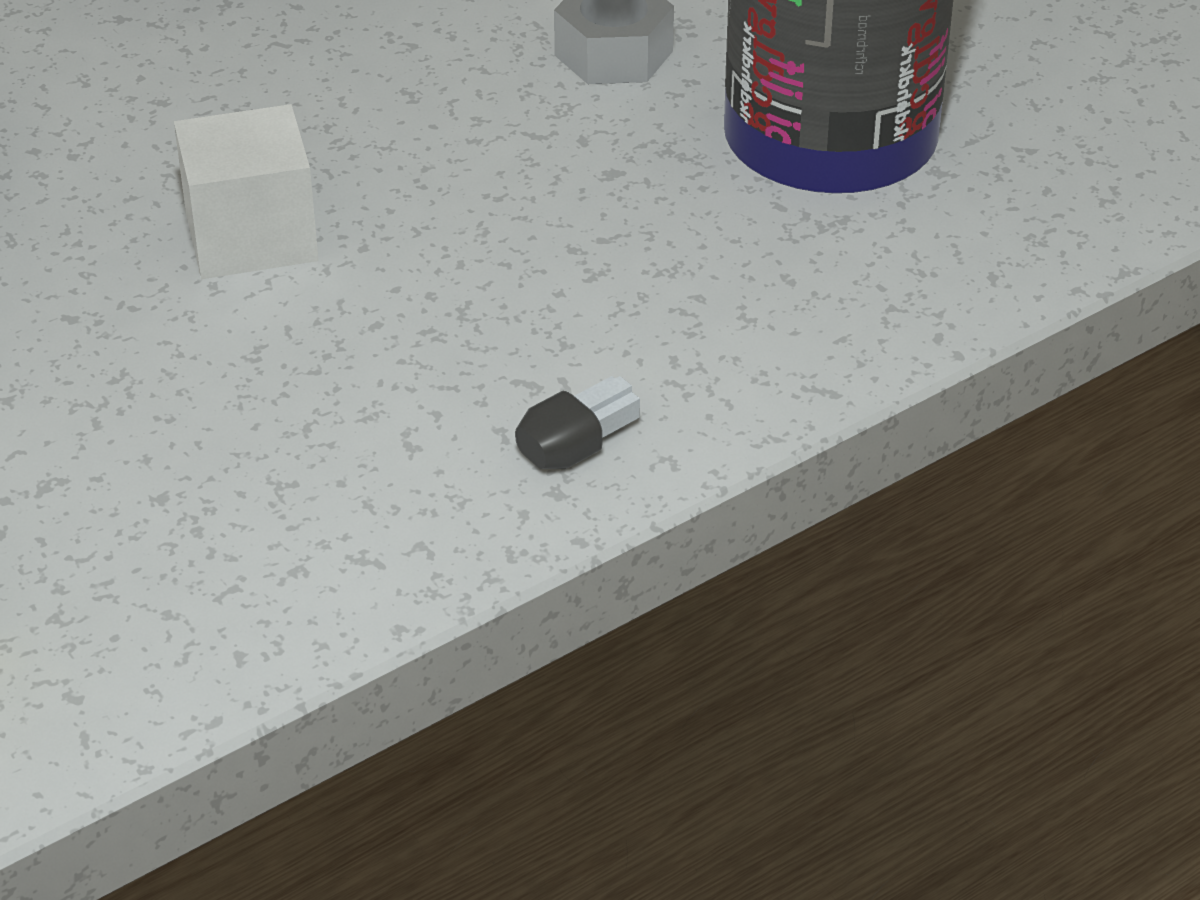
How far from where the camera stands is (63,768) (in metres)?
0.61

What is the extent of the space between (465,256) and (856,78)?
4.77 inches

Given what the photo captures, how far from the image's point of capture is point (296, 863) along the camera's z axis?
1.69m

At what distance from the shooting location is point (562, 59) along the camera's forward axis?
0.82 metres

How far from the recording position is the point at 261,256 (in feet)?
2.44

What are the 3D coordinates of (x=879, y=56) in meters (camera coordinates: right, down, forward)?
(0.078, -0.110, 0.743)

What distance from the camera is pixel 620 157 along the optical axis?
2.582ft

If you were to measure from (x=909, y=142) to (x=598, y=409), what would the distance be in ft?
0.48

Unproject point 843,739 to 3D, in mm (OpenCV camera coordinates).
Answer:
(163, 193, 1771)

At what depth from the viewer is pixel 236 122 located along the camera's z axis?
0.74 metres

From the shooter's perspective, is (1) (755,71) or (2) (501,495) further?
(1) (755,71)

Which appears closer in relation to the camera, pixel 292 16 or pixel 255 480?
pixel 255 480

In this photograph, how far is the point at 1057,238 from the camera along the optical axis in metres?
0.76

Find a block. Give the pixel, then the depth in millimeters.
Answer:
(247, 191), 729 millimeters

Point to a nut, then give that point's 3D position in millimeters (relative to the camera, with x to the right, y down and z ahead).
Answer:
[613, 38], at (4, -125, 804)

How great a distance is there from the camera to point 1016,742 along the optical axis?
1769 mm

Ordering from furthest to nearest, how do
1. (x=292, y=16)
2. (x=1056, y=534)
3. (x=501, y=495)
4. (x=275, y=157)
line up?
1. (x=1056, y=534)
2. (x=292, y=16)
3. (x=275, y=157)
4. (x=501, y=495)

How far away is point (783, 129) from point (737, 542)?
13.6 centimetres

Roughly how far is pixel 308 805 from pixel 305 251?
3.376 feet
